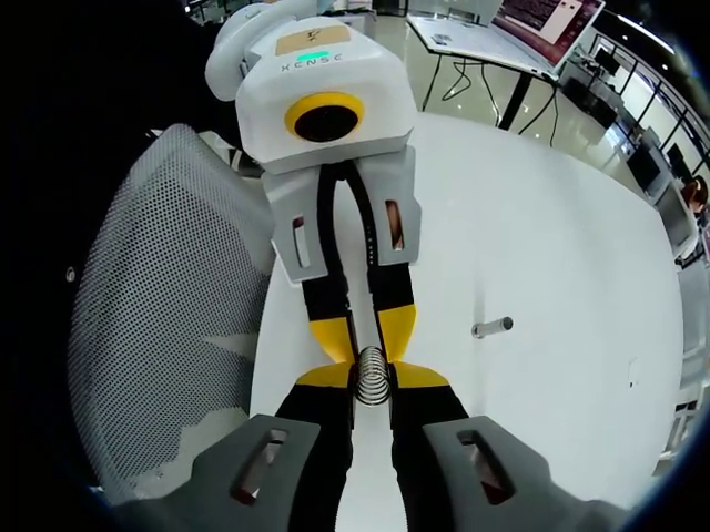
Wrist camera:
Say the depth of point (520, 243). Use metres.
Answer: about 0.250 metres
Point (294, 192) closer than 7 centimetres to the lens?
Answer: no
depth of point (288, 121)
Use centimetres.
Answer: about 6.5 centimetres
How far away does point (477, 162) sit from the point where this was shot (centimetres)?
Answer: about 30.3 centimetres
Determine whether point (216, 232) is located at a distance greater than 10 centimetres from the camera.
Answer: yes
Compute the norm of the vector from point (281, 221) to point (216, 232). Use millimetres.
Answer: about 128 millimetres
